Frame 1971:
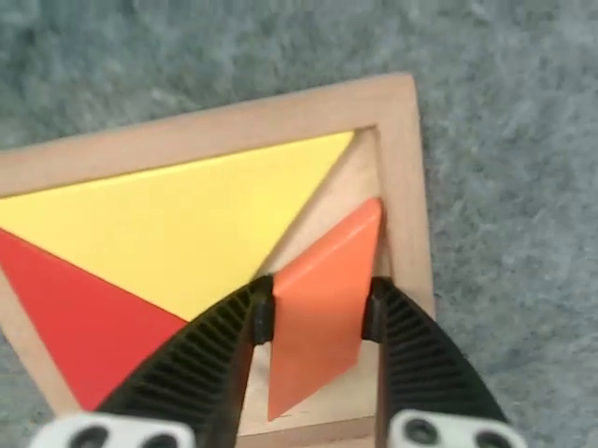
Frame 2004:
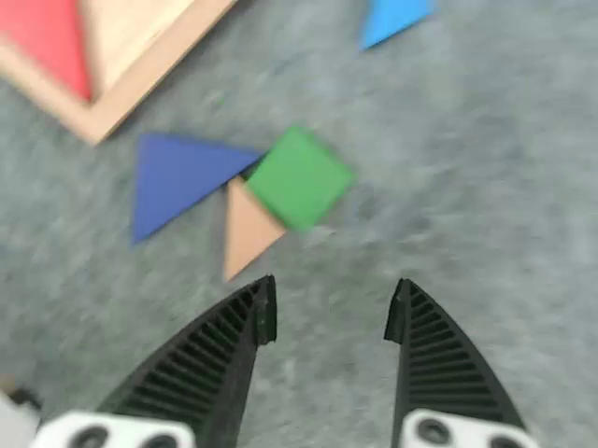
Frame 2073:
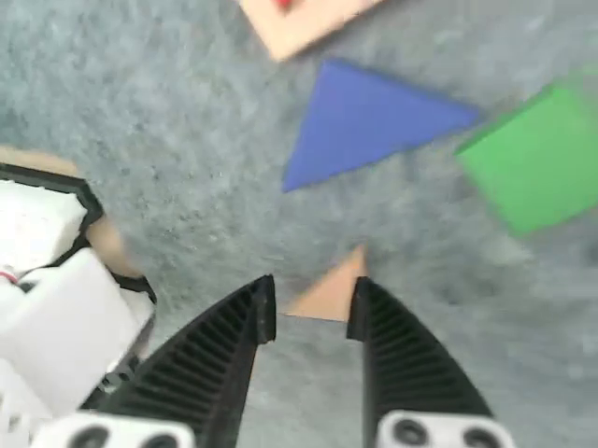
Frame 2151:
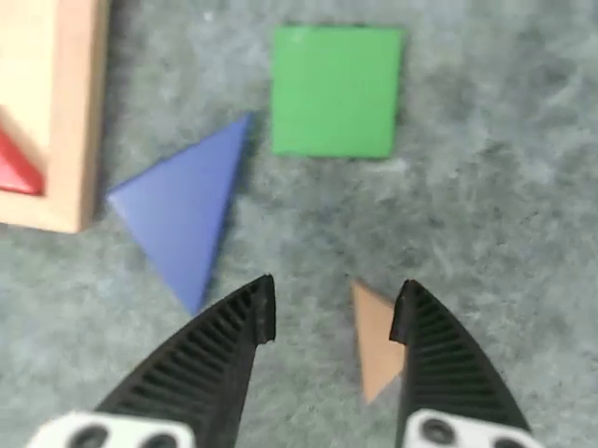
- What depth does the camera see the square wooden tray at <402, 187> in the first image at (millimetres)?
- The camera is 119 mm from the square wooden tray at <402, 187> in the first image.
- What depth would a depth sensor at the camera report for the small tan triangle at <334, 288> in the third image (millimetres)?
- About 174 mm from the camera.
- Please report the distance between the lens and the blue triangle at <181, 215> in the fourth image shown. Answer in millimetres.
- The blue triangle at <181, 215> in the fourth image shown sits about 135 mm away.
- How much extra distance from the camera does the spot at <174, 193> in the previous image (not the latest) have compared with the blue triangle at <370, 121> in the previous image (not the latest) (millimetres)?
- I'd say 34 mm.
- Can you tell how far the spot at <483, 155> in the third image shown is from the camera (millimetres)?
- About 133 mm.
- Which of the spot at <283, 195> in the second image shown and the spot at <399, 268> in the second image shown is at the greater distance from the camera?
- The spot at <399, 268> in the second image shown is more distant.
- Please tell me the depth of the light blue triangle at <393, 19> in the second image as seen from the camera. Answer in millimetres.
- 181 mm.
